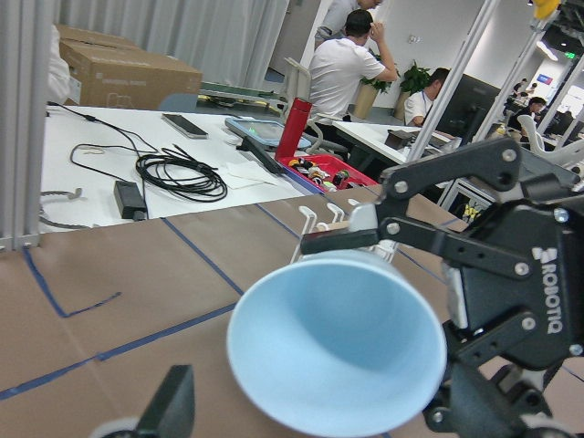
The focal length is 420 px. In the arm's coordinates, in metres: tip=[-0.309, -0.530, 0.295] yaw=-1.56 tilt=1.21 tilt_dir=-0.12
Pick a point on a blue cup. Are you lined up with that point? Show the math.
Blue cup: pixel (338, 344)
Spot straight below the gripper: (292, 434)
Offset right in the image: about 0.022 m
Offset up in the image: about 0.049 m
Image right, in the arm's axes = (cos(yaw), sin(yaw)) = (cos(-1.56), sin(-1.56)) = (0.011, -1.000)
Image up, in the arm's axes = (-sin(yaw), cos(yaw)) = (1.000, 0.011)
Move = offset right * image right + offset up * image up = 0.022 * (0.011, -1.000) + 0.049 * (1.000, 0.011) = (0.049, -0.021) m
New position = tip + move = (-0.309, -0.530) + (0.049, -0.021) = (-0.260, -0.551) m
Distance to move = sqrt(0.049^2 + (-0.021)^2) = 0.053 m
Lined up (within 0.02 m)? 0.053 >= 0.02, so no
